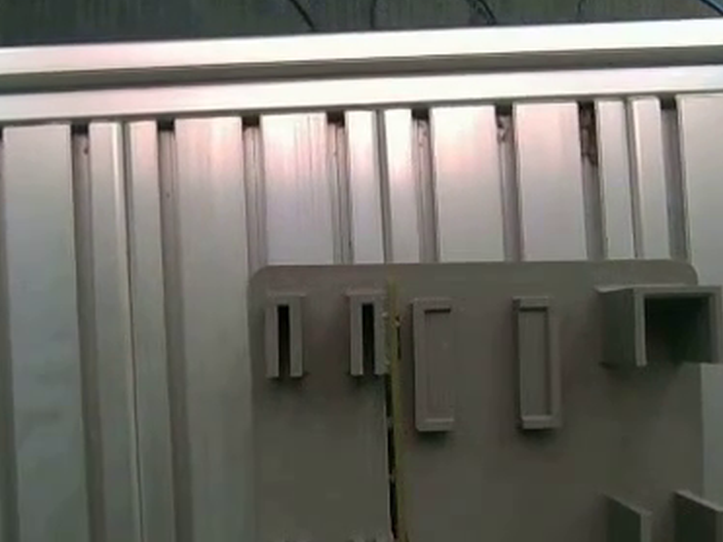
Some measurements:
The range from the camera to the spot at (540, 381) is 345mm.
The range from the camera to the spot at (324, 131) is 367mm.
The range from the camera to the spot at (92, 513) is 347mm.
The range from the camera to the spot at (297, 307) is 331mm.
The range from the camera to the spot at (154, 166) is 362mm.
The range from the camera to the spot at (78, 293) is 356mm.
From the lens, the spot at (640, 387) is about 355mm away.
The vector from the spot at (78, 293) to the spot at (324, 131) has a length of 137mm.
